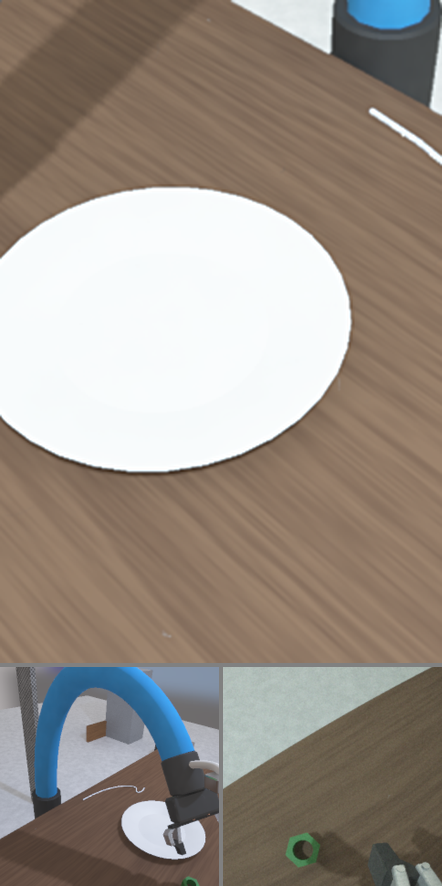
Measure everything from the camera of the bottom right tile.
Estimate how far from the lens point (397, 783) is.
Answer: Approximately 280 mm.
What's farther from the viewpoint: the nut at (291, 850) or point (413, 718)?
Answer: Point (413, 718) is more distant.
What distance separates point (251, 682) from the camera?
Answer: I'd estimate 1439 mm.
Say the depth of point (337, 858).
Answer: The camera is 252 mm from point (337, 858).
Is point (301, 820) nearer to the camera than point (287, 687), or the other way round?
Answer: Point (301, 820) is nearer.
